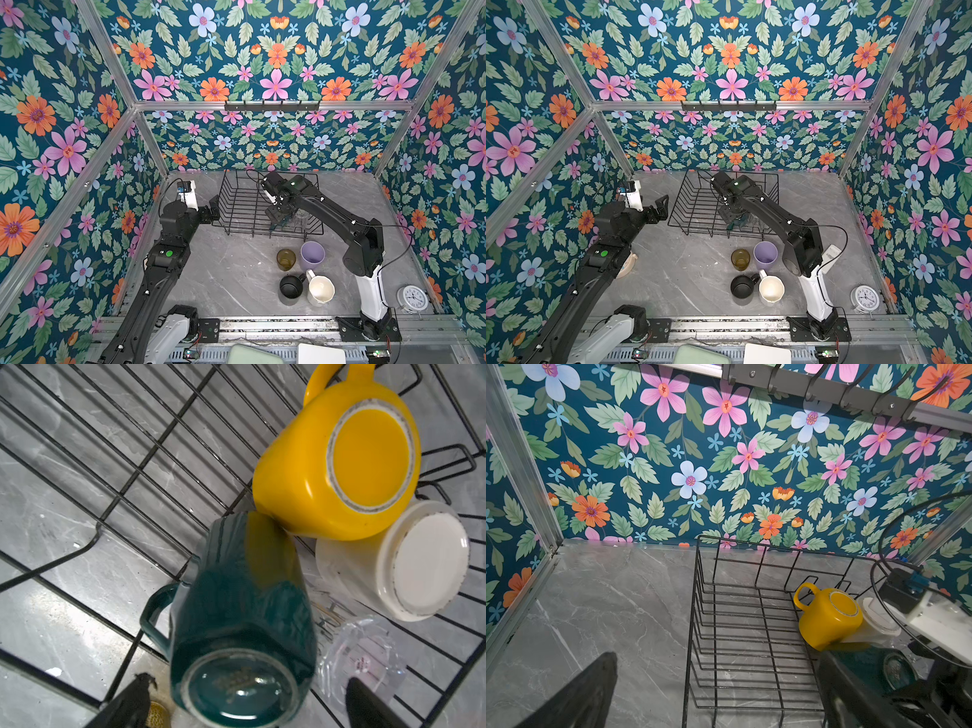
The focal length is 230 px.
Input: Lateral shift needed to align the end effector with the white mug at (396, 564)? Give it in mm. A rough figure will do. Spell it out.
Output: Right one hundred one millimetres
Input: Where's the yellow mug at (337, 469) relative to you, gripper frame, all three ways? Give it in mm. A rough figure will do. Spell it out.
Output: Right forty-seven millimetres, up seventy-four millimetres, forward fifty-eight millimetres
Input: How far ahead of your fingertips is the white mug at (396, 564), counting only the way the gripper faces? Give it in mm. A rough figure will do. Spell it out.
Output: Seventy millimetres
Input: What's the offset between my fingertips and the dark-green mug at (238, 626), per axis of my own frame? Give it in mm. A rough figure will do. Spell it out.
Output: Left one millimetre, up twenty-nine millimetres, forward three millimetres
